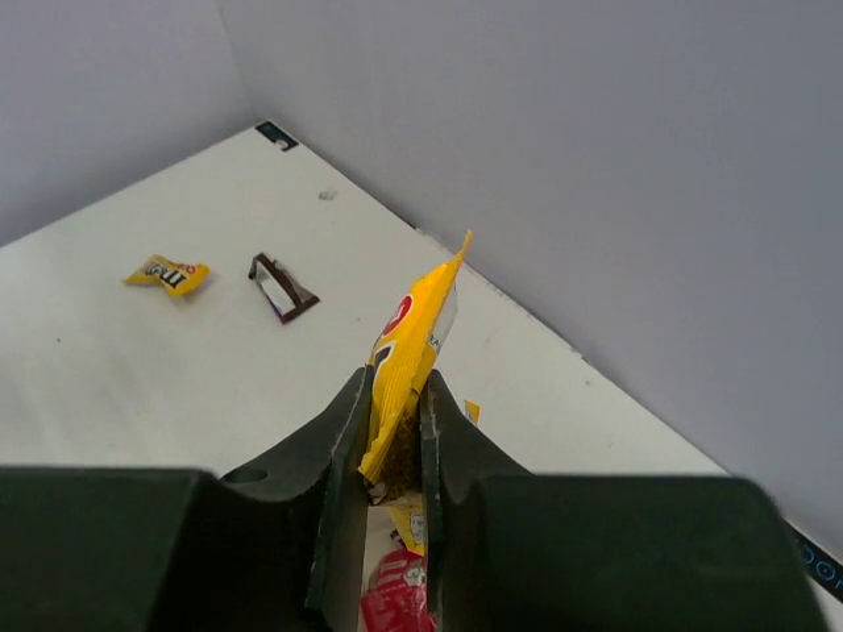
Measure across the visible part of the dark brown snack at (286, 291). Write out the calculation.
Physical span: about 10.5 cm
Endpoints: (259, 254), (302, 312)
Span in the image = sqrt((302 - 259)^2 + (312 - 254)^2) = 72 px
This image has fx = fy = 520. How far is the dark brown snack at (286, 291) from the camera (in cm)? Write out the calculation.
Depth = focal length * physical span / span in the image = 520 * 10.5 / 72 = 75.8 cm
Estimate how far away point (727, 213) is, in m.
0.403
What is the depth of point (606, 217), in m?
0.502
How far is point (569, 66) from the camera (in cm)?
43.8
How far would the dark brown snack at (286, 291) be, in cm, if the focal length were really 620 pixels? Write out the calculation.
Depth = focal length * physical span / span in the image = 620 * 10.5 / 72 = 90.4 cm
